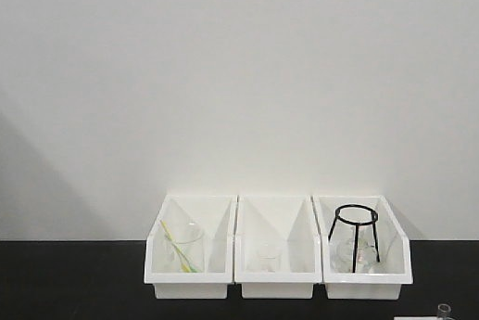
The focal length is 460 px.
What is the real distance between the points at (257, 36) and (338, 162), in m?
0.305
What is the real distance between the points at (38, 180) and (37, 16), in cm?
33.7
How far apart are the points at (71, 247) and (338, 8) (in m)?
0.747
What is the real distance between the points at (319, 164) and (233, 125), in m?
0.199
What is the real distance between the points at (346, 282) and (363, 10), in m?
0.503
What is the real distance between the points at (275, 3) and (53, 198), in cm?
62.6
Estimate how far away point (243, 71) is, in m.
0.891
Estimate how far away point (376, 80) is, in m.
0.903
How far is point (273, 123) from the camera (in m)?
0.936
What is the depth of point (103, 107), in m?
0.923
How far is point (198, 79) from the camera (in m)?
0.897
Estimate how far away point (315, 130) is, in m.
0.939
